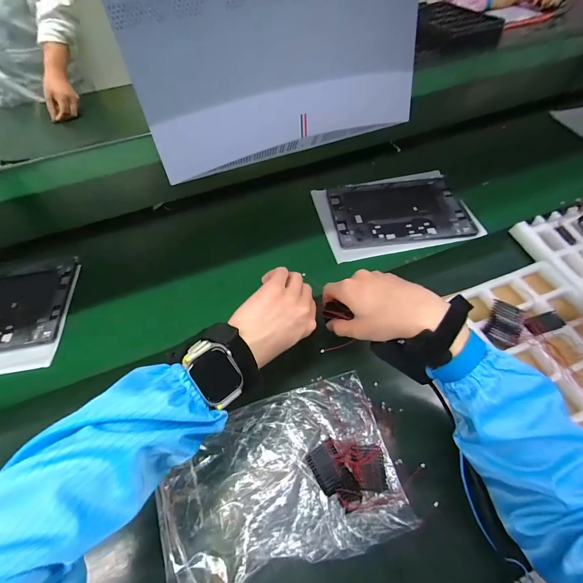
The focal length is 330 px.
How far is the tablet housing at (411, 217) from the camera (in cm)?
63.8
